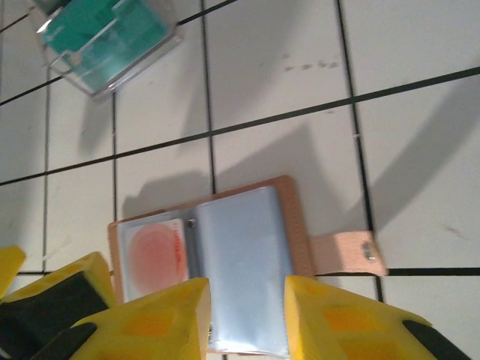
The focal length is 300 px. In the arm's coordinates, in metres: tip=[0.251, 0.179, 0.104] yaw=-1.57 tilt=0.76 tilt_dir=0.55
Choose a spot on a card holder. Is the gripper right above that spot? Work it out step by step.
Card holder: pixel (296, 225)
Spot straight below the gripper: (314, 264)
Offset right in the image ≈ -0.010 m
Offset up in the image ≈ 0.023 m
Image right, in the arm's axes = (cos(yaw), sin(yaw)) = (cos(-1.57), sin(-1.57)) = (0.001, -1.000)
Image up, in the arm's axes = (-sin(yaw), cos(yaw)) = (1.000, 0.001)
Move = offset right × image right + offset up × image up = -0.010 × (0.001, -1.000) + 0.023 × (1.000, 0.001) = (0.023, 0.010) m
New position = tip + move = (0.251, 0.179) + (0.023, 0.010) = (0.274, 0.189) m
Distance to move = √(0.023² + 0.010²) = 0.025 m
Lined up (within 0.02 m)? 0.025 ≥ 0.02, so no
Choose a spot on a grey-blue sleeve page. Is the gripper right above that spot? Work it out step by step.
Grey-blue sleeve page: pixel (244, 262)
Spot straight below the gripper: (314, 264)
Offset right in the image ≈ -0.045 m
Offset up in the image ≈ 0.000 m
Image right, in the arm's axes = (cos(yaw), sin(yaw)) = (cos(-1.57), sin(-1.57)) = (0.001, -1.000)
Image up, in the arm's axes = (-sin(yaw), cos(yaw)) = (1.000, 0.001)
Move = offset right × image right + offset up × image up = -0.045 × (0.001, -1.000) + 0.000 × (1.000, 0.001) = (0.000, 0.045) m
New position = tip + move = (0.251, 0.179) + (0.000, 0.045) = (0.251, 0.224) m
Distance to move = √(0.000² + 0.045²) = 0.045 m
Lined up (within 0.02 m)? 0.045 ≥ 0.02, so no
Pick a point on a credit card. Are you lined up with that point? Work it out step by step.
Credit card: pixel (151, 255)
Spot straight below the gripper: (314, 264)
Offset right in the image ≈ -0.118 m
Offset up in the image ≈ 0.003 m
Image right, in the arm's axes = (cos(yaw), sin(yaw)) = (cos(-1.57), sin(-1.57)) = (0.001, -1.000)
Image up, in the arm's axes = (-sin(yaw), cos(yaw)) = (1.000, 0.001)
Move = offset right × image right + offset up × image up = -0.118 × (0.001, -1.000) + 0.003 × (1.000, 0.001) = (0.003, 0.118) m
New position = tip + move = (0.251, 0.179) + (0.003, 0.118) = (0.254, 0.297) m
Distance to move = √(0.003² + 0.118²) = 0.118 m
Lined up (within 0.02 m)? 0.118 ≥ 0.02, so no
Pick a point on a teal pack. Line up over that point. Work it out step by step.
Teal pack: pixel (104, 37)
Spot straight below the gripper: (314, 264)
Offset right in the image ≈ -0.147 m
Offset up in the image ≈ 0.172 m
Image right, in the arm's axes = (cos(yaw), sin(yaw)) = (cos(-1.57), sin(-1.57)) = (0.001, -1.000)
Image up, in the arm's axes = (-sin(yaw), cos(yaw)) = (1.000, 0.001)
Move = offset right × image right + offset up × image up = -0.147 × (0.001, -1.000) + 0.172 × (1.000, 0.001) = (0.172, 0.147) m
New position = tip + move = (0.251, 0.179) + (0.172, 0.147) = (0.423, 0.326) m
Distance to move = √(0.172² + 0.147²) = 0.226 m
Lined up before moving (within 0.02 m)? 0.226 ≥ 0.02, so no
